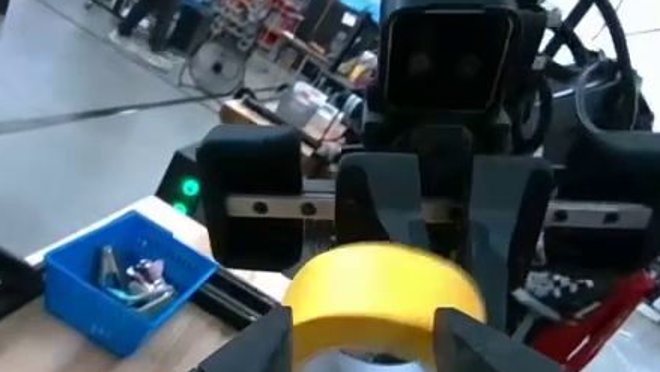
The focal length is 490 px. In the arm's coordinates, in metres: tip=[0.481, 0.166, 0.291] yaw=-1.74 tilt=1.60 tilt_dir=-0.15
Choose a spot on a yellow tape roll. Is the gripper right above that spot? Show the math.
Yellow tape roll: at (366, 295)
Going straight down, the gripper lands at: (364, 341)
Gap right in the image ~ -0.004 m
Gap up in the image ~ 0.004 m
Image right, in the arm's axes = (cos(yaw), sin(yaw)) = (cos(-1.74), sin(-1.74)) = (-0.168, -0.986)
Image up, in the arm's axes = (-sin(yaw), cos(yaw)) = (0.986, -0.168)
Move = gap right * image right + gap up * image up = -0.004 * (-0.168, -0.986) + 0.004 * (0.986, -0.168) = (0.005, 0.003) m
Goal = tip + move = (0.481, 0.166) + (0.005, 0.003) = (0.486, 0.169) m
Distance to move = sqrt(0.005**2 + 0.003**2) = 0.006 m
Lined up (within 0.02 m)? 0.006 < 0.02, so yes
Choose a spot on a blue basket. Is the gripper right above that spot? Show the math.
Blue basket: at (115, 326)
Going straight down, the gripper lands at: (364, 341)
Gap right in the image ~ -0.101 m
Gap up in the image ~ 0.288 m
Image right, in the arm's axes = (cos(yaw), sin(yaw)) = (cos(-1.74), sin(-1.74)) = (-0.168, -0.986)
Image up, in the arm's axes = (-sin(yaw), cos(yaw)) = (0.986, -0.168)
Move = gap right * image right + gap up * image up = -0.101 * (-0.168, -0.986) + 0.288 * (0.986, -0.168) = (0.301, 0.051) m
Goal = tip + move = (0.481, 0.166) + (0.301, 0.051) = (0.782, 0.217) m
Distance to move = sqrt(0.301**2 + 0.051**2) = 0.305 m
Lined up (within 0.02 m)? 0.305 >= 0.02, so no
